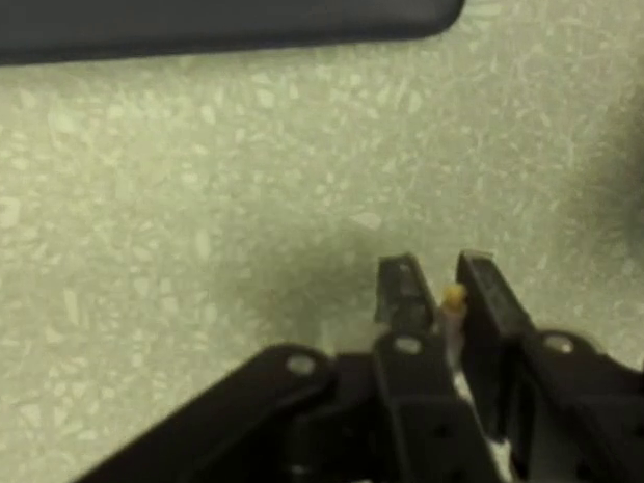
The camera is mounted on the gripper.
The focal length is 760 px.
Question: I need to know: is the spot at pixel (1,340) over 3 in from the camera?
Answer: yes

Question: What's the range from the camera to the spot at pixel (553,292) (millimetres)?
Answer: about 207 mm

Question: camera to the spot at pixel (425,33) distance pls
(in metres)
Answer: about 0.155 m

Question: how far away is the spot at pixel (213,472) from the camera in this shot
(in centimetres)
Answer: about 9.8 cm

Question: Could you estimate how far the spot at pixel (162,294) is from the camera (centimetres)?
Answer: about 18.1 cm

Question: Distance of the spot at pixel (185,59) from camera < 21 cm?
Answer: yes

